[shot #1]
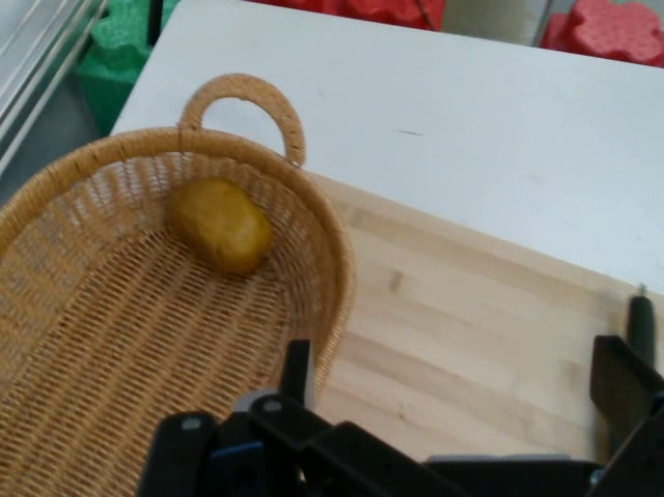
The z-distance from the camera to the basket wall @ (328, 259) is 48.1 cm.
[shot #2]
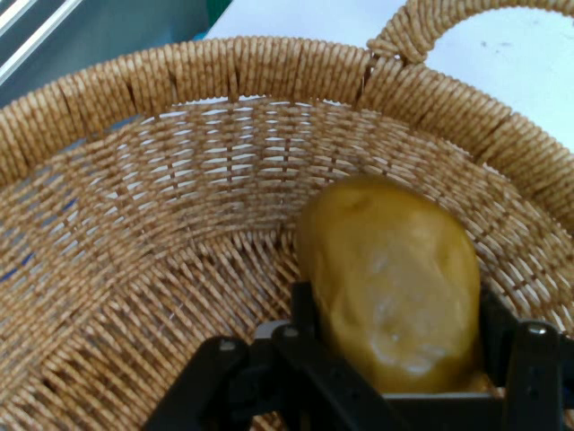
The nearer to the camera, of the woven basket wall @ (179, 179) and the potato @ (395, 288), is the potato.
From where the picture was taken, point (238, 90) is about 19.9 cm away.
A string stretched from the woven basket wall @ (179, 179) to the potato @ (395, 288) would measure 10.5 cm.
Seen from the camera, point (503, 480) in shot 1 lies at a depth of 10.6 cm.
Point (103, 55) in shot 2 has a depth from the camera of 51.1 cm.
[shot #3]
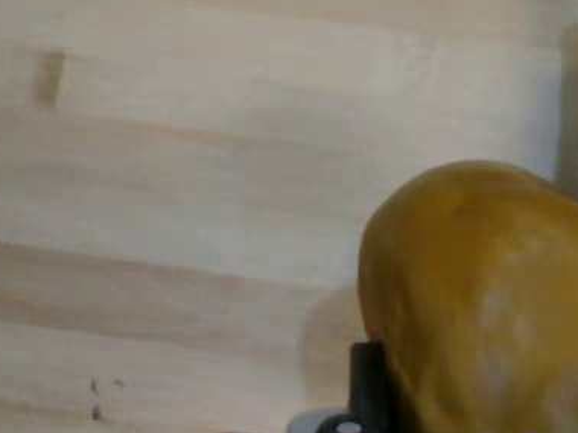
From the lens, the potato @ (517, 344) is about 15.2 cm away.
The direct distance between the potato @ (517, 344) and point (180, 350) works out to 15.1 cm.
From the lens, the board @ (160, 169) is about 30.4 cm away.
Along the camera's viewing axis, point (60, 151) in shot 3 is 30.8 cm out.
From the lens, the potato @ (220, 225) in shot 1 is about 48.1 cm away.
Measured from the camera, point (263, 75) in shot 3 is 31.4 cm away.
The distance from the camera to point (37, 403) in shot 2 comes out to 20.2 cm.
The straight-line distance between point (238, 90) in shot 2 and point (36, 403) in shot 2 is 13.8 cm.
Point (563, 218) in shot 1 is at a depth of 59.6 cm.
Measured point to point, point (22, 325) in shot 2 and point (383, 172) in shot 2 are 15.1 cm apart.
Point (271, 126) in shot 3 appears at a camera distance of 30.8 cm.
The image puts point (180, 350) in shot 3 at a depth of 28.4 cm.
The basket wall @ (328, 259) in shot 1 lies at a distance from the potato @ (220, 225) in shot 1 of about 8.7 cm.
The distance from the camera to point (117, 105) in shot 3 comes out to 31.3 cm.
